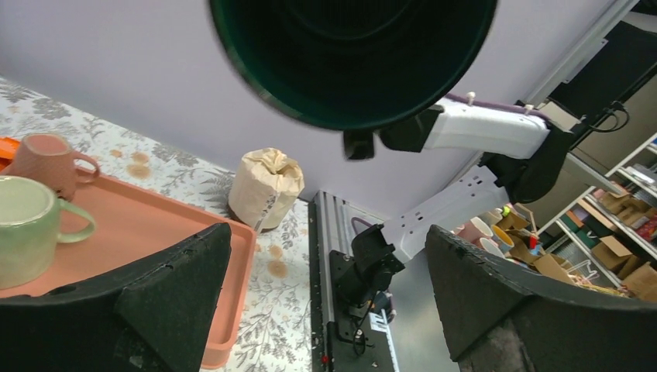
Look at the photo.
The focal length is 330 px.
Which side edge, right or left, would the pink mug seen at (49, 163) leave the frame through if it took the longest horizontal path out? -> right
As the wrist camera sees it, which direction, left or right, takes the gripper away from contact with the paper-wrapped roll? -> right
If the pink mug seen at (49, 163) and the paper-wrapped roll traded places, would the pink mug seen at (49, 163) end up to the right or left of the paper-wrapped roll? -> right
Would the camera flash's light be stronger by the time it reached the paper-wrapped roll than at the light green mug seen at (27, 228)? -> no
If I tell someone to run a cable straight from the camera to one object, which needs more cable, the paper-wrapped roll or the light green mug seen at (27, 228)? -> the paper-wrapped roll
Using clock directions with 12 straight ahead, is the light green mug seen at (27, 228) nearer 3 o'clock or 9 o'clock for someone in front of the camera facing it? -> 3 o'clock
